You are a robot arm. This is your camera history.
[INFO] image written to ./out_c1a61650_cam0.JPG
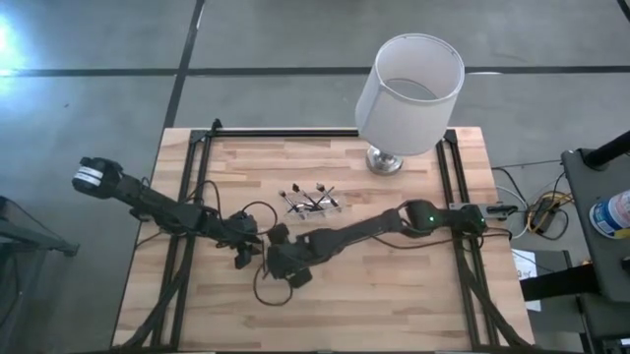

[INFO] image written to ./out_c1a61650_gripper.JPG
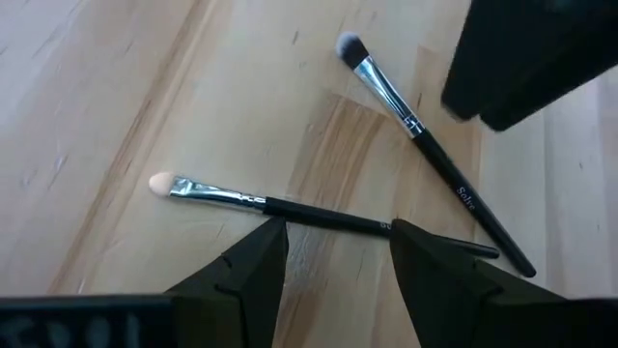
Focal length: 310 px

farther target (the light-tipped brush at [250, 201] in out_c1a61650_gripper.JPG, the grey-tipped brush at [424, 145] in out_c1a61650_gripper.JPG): grey-tipped brush
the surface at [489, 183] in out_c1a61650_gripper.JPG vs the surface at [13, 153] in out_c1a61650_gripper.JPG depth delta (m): 0.053
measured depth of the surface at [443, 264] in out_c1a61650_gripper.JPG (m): 0.072
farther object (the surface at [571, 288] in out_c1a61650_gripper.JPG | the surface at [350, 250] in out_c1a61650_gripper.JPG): surface at [571, 288] in out_c1a61650_gripper.JPG
